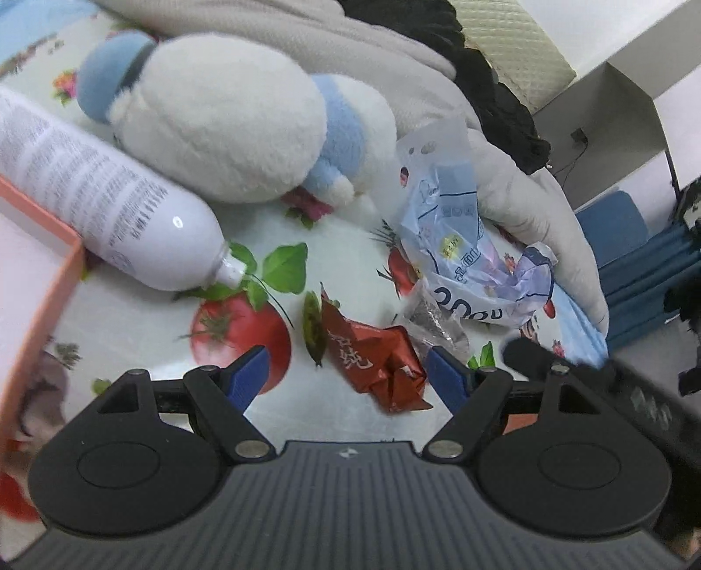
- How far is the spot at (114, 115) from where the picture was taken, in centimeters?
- 13.3 centimeters
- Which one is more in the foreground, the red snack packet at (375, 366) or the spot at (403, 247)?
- the red snack packet at (375, 366)
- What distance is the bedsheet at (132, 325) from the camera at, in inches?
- 6.1 inches
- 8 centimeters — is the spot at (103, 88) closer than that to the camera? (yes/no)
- no
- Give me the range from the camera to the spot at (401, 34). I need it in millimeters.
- 474 millimeters
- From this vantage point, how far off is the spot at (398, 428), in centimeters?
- 23.5 centimeters
